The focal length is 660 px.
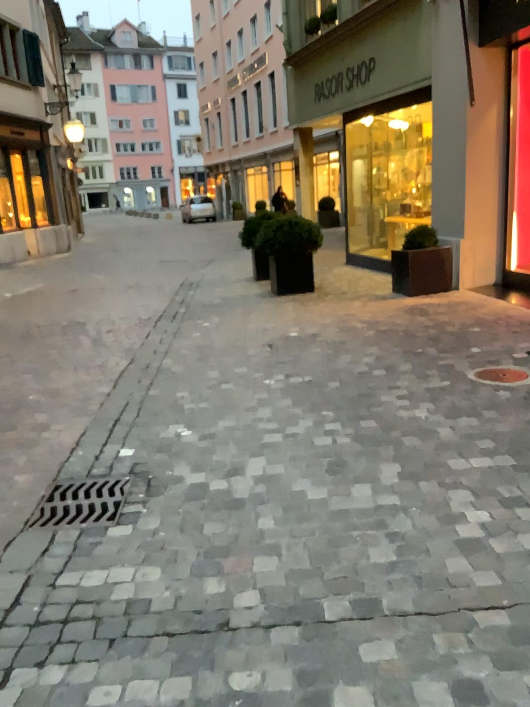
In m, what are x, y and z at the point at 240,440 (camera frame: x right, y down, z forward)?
(-0.13, 0.47, 3.54)

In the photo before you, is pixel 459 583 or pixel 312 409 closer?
pixel 459 583

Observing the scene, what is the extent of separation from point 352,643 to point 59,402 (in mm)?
2973

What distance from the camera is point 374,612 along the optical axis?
2.03m

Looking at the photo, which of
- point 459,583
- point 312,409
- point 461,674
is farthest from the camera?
point 312,409

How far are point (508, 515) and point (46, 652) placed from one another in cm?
171

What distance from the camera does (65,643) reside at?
6.56 feet

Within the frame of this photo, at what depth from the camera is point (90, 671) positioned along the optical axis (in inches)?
73.8

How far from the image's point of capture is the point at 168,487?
10.0 ft

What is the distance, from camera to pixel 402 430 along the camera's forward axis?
350cm

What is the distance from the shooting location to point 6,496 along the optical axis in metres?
3.05

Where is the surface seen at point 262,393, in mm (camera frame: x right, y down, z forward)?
(-18, 262, 4329)

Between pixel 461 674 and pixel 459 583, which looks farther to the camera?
pixel 459 583

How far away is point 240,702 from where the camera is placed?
170 centimetres

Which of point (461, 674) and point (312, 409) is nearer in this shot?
point (461, 674)

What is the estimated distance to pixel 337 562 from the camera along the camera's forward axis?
2328 millimetres

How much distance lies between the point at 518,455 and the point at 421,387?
120 centimetres

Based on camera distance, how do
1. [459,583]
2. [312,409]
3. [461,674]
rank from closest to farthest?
[461,674], [459,583], [312,409]

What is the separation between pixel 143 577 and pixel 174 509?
52 centimetres

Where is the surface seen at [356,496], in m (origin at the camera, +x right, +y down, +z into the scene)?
(0.39, 0.61, 2.81)

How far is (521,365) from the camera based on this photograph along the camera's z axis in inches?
174

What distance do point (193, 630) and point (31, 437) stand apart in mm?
2115

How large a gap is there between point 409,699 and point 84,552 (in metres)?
1.36
